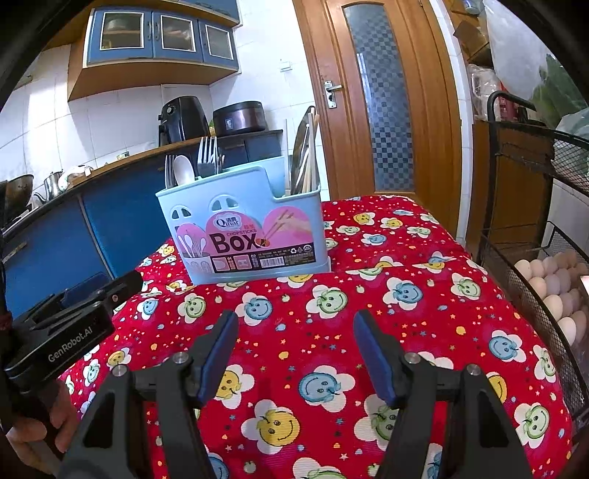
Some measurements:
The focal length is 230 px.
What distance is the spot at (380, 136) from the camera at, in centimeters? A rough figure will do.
112 cm

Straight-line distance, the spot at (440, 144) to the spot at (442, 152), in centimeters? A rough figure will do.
5 cm

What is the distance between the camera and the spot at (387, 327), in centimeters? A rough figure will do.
17 cm

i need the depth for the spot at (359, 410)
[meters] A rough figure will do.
0.12 m

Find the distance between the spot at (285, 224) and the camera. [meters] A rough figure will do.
0.23 m

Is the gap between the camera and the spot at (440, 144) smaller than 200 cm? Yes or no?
yes

